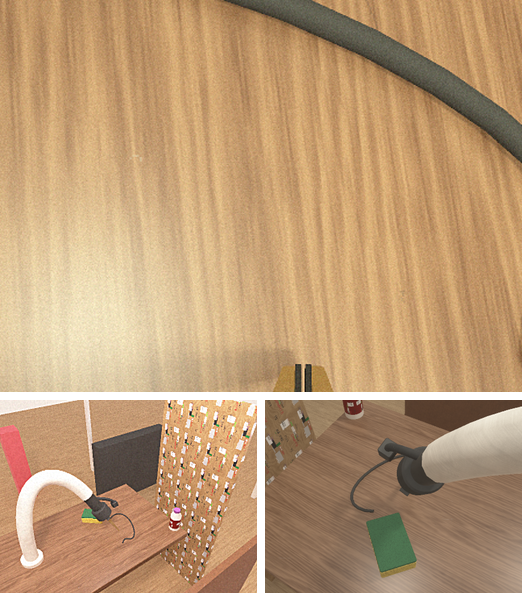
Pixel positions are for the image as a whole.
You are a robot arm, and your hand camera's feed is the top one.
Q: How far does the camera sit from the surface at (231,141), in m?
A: 0.136 m
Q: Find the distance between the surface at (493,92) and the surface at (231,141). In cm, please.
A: 6.7 cm
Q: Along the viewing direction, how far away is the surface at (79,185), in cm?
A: 12.6 cm
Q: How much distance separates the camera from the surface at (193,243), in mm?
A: 129 mm
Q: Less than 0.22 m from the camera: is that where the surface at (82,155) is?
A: yes
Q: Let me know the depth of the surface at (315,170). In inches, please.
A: 5.5 in
